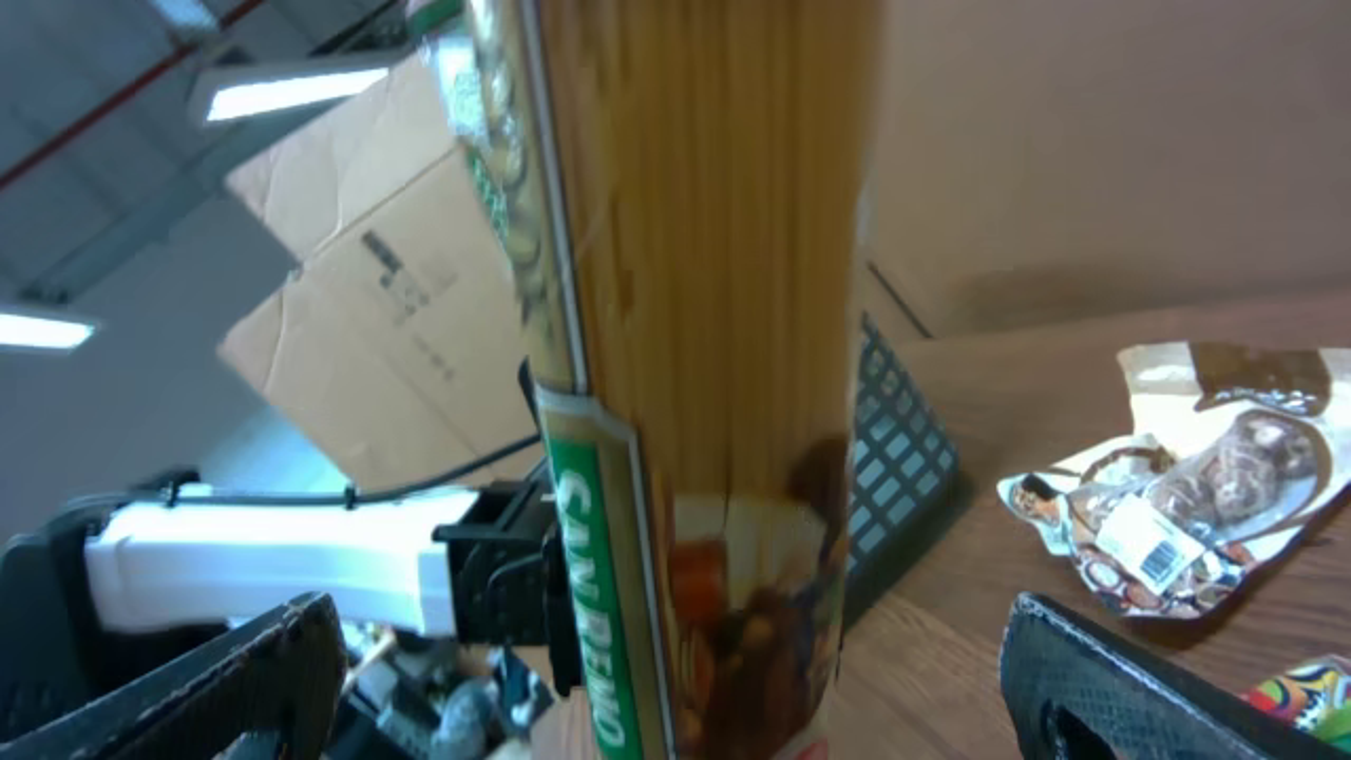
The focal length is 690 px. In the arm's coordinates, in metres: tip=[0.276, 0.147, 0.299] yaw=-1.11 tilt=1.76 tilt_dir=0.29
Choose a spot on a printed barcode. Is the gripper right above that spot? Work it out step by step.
Printed barcode: pixel (1155, 566)
Where the gripper would land: below the image
Offset right in the image ~ 0.132 m
Offset up in the image ~ 0.287 m
Image right, in the arm's axes = (cos(yaw), sin(yaw)) = (cos(-1.11), sin(-1.11)) = (0.445, -0.896)
Image up, in the arm's axes = (-sin(yaw), cos(yaw)) = (0.896, 0.445)
Move = offset right * image right + offset up * image up = 0.132 * (0.445, -0.896) + 0.287 * (0.896, 0.445) = (0.316, 0.009) m
Target = tip + move = (0.276, 0.147) + (0.316, 0.009) = (0.592, 0.156) m
Distance to move = sqrt(0.316**2 + 0.009**2) = 0.316 m
Lined up (within 0.02 m)? 0.316 >= 0.02, so no
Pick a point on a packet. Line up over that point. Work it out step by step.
Packet: pixel (1174, 505)
Where the gripper would land: below the image
Offset right in the image ~ 0.169 m
Offset up in the image ~ 0.309 m
Image right, in the arm's axes = (cos(yaw), sin(yaw)) = (cos(-1.11), sin(-1.11)) = (0.445, -0.896)
Image up, in the arm's axes = (-sin(yaw), cos(yaw)) = (0.896, 0.445)
Move = offset right * image right + offset up * image up = 0.169 * (0.445, -0.896) + 0.309 * (0.896, 0.445) = (0.352, -0.014) m
Target = tip + move = (0.276, 0.147) + (0.352, -0.014) = (0.628, 0.133) m
Distance to move = sqrt(0.352**2 + (-0.014)**2) = 0.352 m
Already lined up (within 0.02 m)? 0.352 >= 0.02, so no
